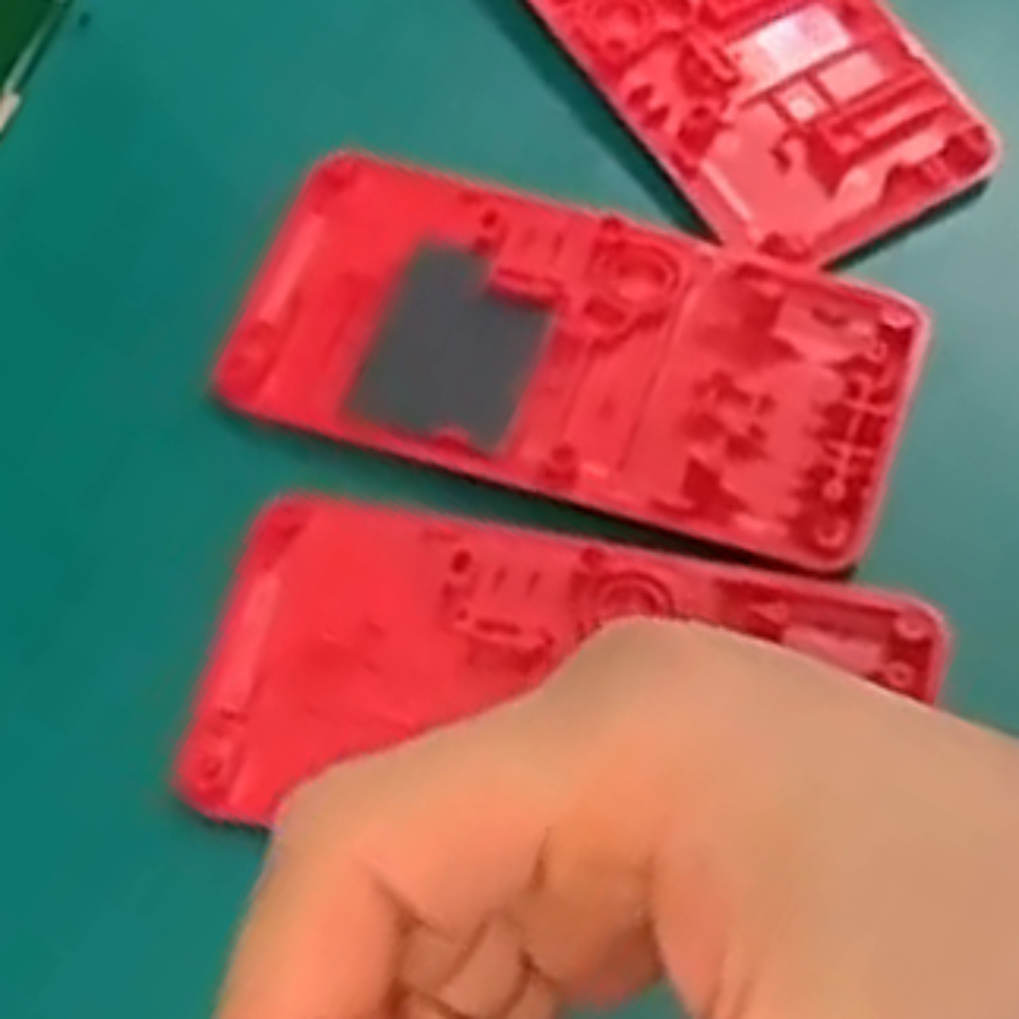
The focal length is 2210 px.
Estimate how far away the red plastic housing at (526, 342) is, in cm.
41.1
